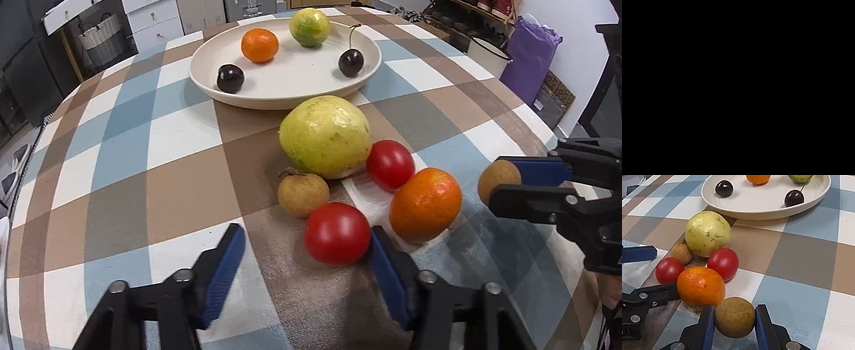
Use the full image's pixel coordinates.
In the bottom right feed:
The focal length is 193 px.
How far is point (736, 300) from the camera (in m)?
0.13
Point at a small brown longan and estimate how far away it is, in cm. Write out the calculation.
Position in the image: (735, 317)
Endpoints: (735, 296), (735, 338)
Size in the image = 338 - 296 = 42 px
Actual size ≈ 2.8 cm
Distance = focal length * actual size / size in the image = 193 * 2.8 / 42 = 12.9 cm
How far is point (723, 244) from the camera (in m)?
0.22
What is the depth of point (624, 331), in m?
0.12
